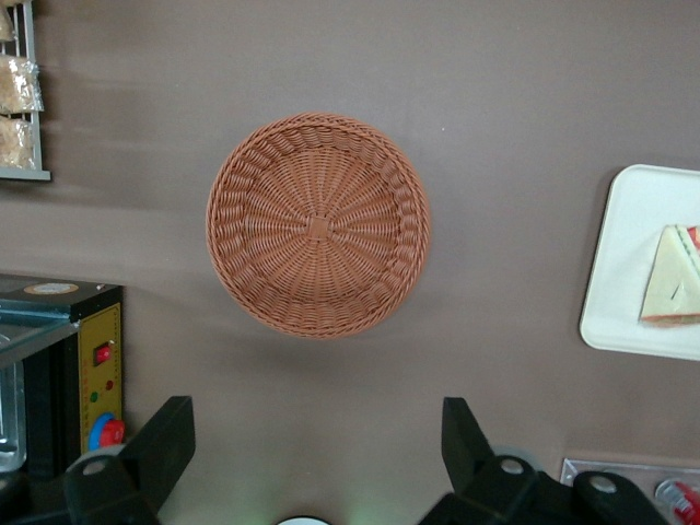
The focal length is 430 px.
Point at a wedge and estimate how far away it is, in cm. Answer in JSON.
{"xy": [675, 277], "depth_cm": 59.8}
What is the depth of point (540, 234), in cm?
60.1
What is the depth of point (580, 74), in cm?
56.3
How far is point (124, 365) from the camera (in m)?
0.651
